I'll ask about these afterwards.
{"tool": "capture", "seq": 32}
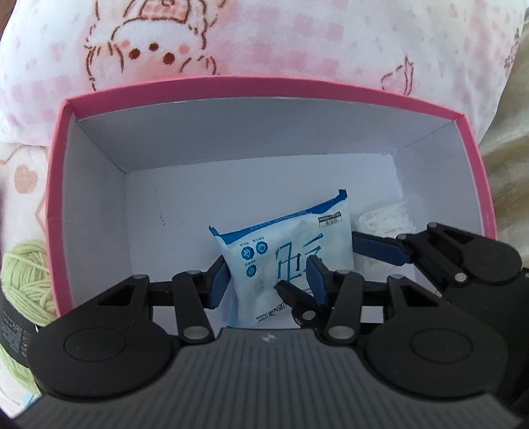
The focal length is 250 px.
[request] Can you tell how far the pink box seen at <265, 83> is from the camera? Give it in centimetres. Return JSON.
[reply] {"answer_cm": 10.6}
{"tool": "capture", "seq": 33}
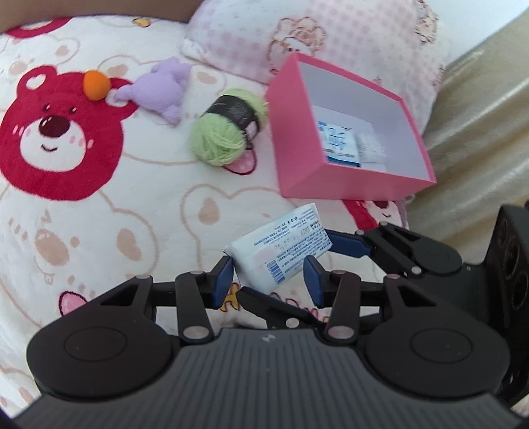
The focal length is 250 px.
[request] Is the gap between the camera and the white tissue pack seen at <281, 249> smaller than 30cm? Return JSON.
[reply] {"answer": true}
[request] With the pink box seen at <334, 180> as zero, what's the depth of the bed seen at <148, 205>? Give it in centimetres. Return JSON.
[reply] {"answer_cm": -4.8}
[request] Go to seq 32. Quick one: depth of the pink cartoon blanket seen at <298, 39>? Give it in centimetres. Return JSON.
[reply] {"answer_cm": 14.6}
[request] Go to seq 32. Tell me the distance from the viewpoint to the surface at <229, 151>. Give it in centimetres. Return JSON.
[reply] {"answer_cm": 18.2}
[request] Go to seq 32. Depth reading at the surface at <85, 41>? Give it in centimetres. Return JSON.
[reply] {"answer_cm": 10.3}
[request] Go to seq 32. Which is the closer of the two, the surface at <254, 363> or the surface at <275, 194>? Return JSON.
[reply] {"answer": "surface at <254, 363>"}
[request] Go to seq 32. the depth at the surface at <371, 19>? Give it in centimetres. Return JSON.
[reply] {"answer_cm": 13.8}
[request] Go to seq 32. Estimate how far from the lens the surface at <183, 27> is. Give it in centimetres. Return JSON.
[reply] {"answer_cm": 12.1}
